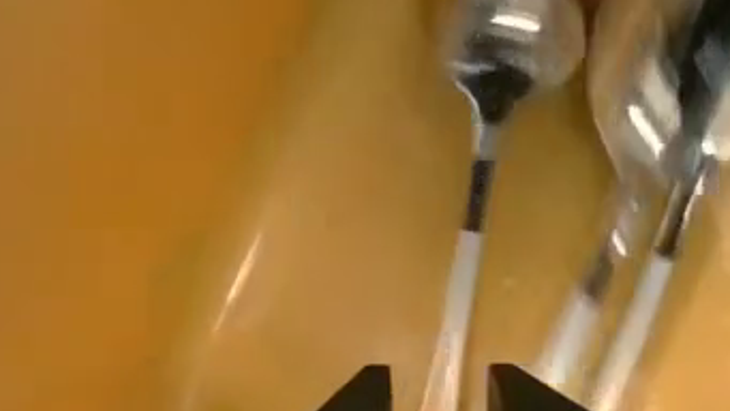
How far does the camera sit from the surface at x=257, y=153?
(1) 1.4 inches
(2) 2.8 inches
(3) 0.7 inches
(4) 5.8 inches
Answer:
(4)
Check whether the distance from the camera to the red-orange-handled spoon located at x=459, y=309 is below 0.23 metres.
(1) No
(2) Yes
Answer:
(2)
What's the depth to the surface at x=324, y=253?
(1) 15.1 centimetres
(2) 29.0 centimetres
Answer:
(1)
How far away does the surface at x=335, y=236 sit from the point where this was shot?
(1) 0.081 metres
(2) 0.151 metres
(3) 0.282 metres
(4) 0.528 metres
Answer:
(2)
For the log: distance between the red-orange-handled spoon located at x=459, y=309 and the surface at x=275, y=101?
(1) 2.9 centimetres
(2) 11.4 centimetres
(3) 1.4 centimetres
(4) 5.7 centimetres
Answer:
(4)
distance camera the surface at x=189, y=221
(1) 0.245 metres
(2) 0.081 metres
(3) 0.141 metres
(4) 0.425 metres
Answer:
(3)
